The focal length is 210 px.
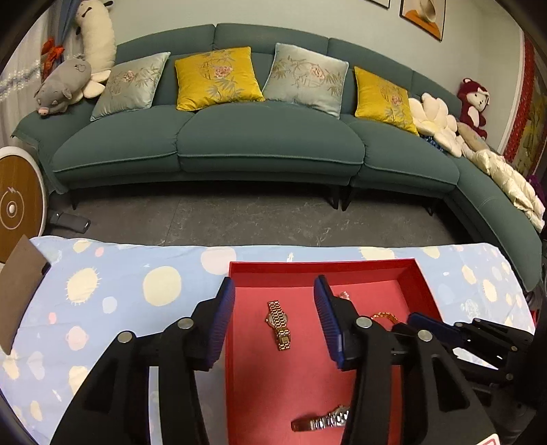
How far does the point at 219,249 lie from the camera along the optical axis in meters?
0.278

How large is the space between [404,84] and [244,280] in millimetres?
1668

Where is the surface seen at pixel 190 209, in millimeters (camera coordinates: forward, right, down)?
(903, -372, -61)

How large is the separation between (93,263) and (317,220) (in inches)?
33.71

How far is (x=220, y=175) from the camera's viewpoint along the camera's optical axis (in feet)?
2.505

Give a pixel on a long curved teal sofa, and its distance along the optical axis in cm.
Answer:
[219,142], 66.3 cm

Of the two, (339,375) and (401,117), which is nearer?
(339,375)

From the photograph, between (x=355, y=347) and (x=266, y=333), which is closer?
(x=355, y=347)

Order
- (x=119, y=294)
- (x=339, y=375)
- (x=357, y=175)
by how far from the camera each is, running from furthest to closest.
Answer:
(x=357, y=175)
(x=119, y=294)
(x=339, y=375)

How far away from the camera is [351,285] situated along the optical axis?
0.842 feet

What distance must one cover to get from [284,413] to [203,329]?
15.2 cm

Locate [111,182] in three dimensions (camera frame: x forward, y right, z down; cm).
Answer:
(68.8, -67.8, -17.2)

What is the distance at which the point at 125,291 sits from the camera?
208mm

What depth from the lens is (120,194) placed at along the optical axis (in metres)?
0.930

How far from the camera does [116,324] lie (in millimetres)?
175

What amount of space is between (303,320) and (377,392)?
183mm

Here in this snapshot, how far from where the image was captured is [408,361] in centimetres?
6.1

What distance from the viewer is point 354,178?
855 mm
